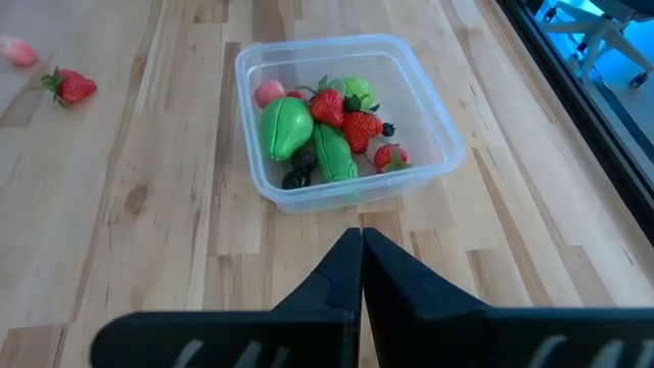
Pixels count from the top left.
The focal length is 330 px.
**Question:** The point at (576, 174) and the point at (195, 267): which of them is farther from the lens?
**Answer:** The point at (576, 174)

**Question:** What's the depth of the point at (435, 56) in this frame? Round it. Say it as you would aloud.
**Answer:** Forty-four centimetres

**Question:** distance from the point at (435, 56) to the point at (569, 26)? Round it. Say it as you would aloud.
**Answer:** Two hundred thirty-four centimetres

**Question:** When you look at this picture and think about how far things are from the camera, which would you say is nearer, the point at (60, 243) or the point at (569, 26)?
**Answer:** The point at (60, 243)

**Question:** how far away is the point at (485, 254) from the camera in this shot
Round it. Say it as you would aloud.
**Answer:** Thirty centimetres

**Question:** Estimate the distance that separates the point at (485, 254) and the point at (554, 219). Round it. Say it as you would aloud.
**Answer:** Nine centimetres

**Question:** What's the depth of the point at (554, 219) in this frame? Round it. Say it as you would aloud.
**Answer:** Thirty-two centimetres

